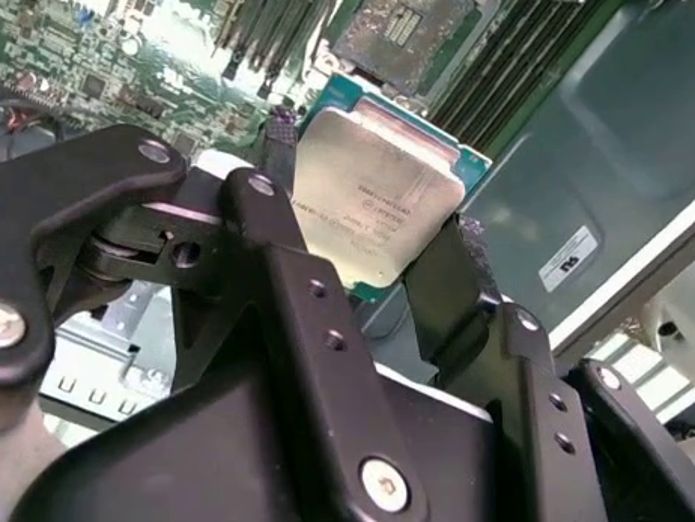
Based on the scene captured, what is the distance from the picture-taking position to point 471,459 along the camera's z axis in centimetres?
8.5

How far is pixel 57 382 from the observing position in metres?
0.345

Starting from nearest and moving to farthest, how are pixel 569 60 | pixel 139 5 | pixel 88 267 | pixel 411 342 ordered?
pixel 88 267
pixel 139 5
pixel 569 60
pixel 411 342

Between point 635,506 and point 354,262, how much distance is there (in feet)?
0.271

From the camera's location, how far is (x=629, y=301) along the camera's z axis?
226 millimetres

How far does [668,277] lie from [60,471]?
0.216 m

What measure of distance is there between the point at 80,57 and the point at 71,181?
27.2cm

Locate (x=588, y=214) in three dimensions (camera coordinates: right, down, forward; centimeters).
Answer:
(10.5, -2.0, 26.4)

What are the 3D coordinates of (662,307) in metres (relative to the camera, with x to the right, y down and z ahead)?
(0.211, 0.031, 0.411)

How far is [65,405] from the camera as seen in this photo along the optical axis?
1.171 feet

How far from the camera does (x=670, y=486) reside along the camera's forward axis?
95 millimetres

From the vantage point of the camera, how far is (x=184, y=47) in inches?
12.31

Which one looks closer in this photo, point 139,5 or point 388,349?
point 139,5

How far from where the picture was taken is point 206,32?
30.8 centimetres

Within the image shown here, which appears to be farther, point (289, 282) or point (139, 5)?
point (139, 5)

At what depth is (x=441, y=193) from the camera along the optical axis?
5.72 inches

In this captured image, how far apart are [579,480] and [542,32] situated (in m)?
0.281

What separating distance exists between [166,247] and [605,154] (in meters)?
0.229

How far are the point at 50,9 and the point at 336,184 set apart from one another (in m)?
0.246

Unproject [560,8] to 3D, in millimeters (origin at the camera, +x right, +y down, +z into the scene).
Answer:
(108, -129, 303)

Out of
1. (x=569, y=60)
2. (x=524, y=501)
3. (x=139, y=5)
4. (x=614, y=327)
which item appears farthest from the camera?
(x=569, y=60)

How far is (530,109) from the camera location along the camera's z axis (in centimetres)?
33.6
